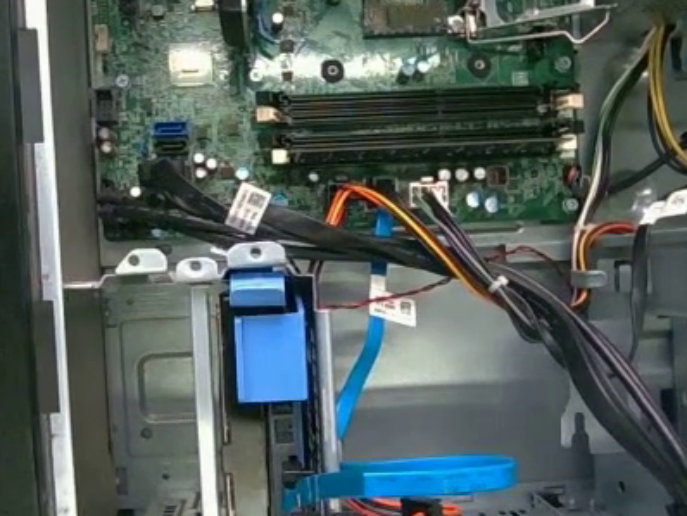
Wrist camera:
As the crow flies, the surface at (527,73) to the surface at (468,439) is one hundred ninety-two millimetres.
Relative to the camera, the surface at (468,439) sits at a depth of three hundred sixty-nine millimetres.
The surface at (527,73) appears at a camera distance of three hundred sixty millimetres.
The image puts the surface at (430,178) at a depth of three hundred thirty-four millimetres.
